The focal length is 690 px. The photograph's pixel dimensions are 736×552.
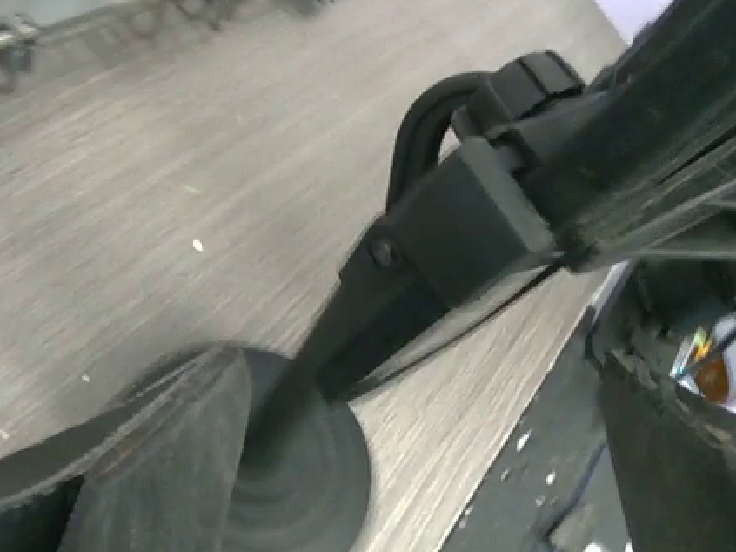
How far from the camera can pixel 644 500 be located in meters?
0.115

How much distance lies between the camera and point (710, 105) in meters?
0.098

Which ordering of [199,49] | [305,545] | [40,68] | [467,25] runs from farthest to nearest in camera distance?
[467,25] → [199,49] → [40,68] → [305,545]

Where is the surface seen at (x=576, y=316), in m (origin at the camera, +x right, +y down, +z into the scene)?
(0.145, 0.028, 0.462)

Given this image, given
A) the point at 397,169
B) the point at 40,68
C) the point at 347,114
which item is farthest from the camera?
the point at 347,114

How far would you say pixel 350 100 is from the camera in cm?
42.5

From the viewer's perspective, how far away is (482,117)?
14.7 cm

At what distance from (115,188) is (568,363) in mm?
288

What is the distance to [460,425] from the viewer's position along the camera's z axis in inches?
14.71

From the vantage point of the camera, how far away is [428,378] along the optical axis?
1.232ft

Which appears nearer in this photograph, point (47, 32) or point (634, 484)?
point (634, 484)

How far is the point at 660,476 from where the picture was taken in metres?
0.107

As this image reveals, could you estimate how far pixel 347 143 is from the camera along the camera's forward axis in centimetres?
40.9

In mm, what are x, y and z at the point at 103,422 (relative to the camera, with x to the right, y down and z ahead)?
(-38, 21, 103)

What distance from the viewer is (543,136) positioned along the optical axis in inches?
4.67

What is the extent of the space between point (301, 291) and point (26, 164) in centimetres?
13.4

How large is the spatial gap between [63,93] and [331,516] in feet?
0.744

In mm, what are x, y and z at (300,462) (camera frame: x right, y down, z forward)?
(-28, 79, 292)

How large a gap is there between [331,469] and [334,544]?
1.23 inches

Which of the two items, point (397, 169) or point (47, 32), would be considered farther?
point (47, 32)

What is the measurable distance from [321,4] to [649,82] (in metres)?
0.373

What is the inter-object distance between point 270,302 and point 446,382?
11.0 cm
